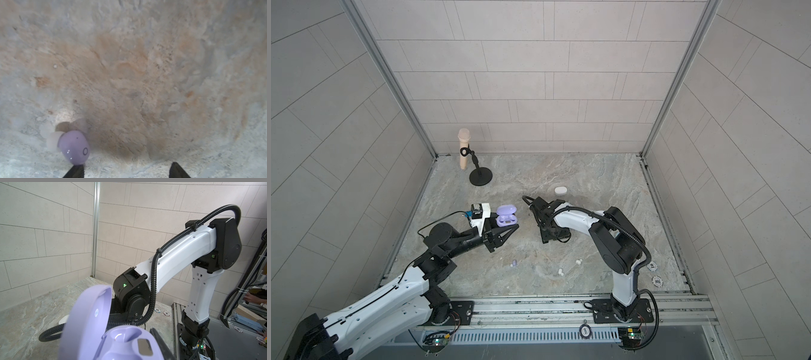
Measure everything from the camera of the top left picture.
[request] Determine the left-right offset of the lilac earbud @ (74, 147) from the fingertips. Answer in a sentence.
[reply] For the fingers to line up with the lilac earbud @ (74, 147), the hand should shift 3 cm to the left.
[request] How far from the camera would you say the lilac earbud @ (74, 147) is? Answer in a sentence.
[reply] The distance from the camera to the lilac earbud @ (74, 147) comes out to 9 cm.
